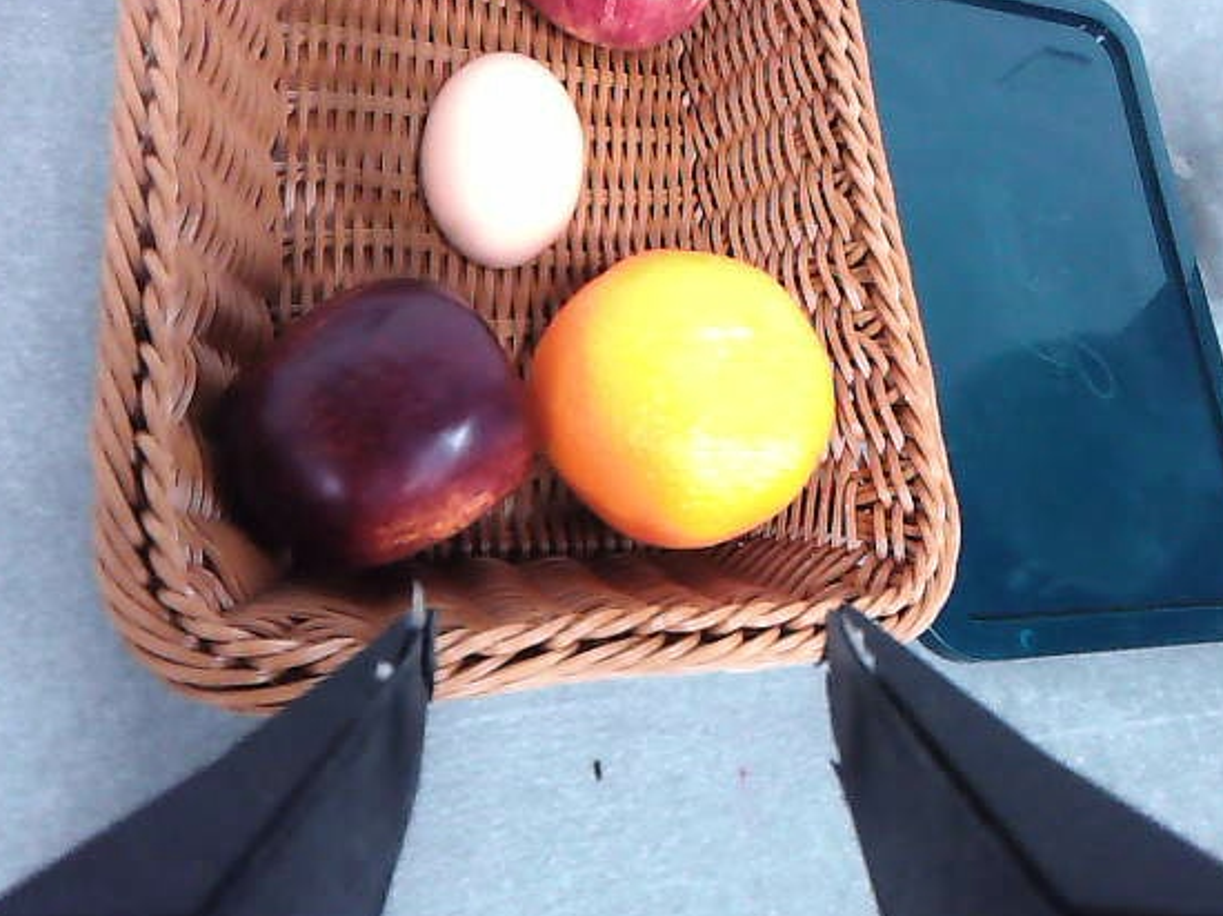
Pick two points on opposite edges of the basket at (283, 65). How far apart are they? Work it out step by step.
True span ≈ 19.8 cm
Edges: (103, 287), (910, 287)
Span in the image = 910 - 103 = 807 px
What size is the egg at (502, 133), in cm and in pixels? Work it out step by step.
True span ≈ 5.7 cm
Edges: (502, 54), (502, 265)
Span in the image = 265 - 54 = 211 px
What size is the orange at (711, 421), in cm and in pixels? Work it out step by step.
True span ≈ 7.4 cm
Edges: (580, 291), (791, 501)
Span in the image = √((791 - 580)² + (501 - 291)²) = 298 px
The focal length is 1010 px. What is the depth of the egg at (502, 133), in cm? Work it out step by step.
Distance = focal length × true span / span in the image = 1010 × 5.7 / 211 = 27.3 cm
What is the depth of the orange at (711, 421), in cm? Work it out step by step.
Distance = focal length × true span / span in the image = 1010 × 7.4 / 298 = 25.1 cm
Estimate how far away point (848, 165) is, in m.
0.290
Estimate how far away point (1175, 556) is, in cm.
36.5
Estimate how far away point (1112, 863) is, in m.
0.075
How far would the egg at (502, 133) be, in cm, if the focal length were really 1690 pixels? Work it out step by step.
Distance = focal length × true span / span in the image = 1690 × 5.7 / 211 = 45.7 cm
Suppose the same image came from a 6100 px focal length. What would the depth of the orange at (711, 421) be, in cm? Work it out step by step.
Distance = focal length × true span / span in the image = 6100 × 7.4 / 298 = 151.5 cm
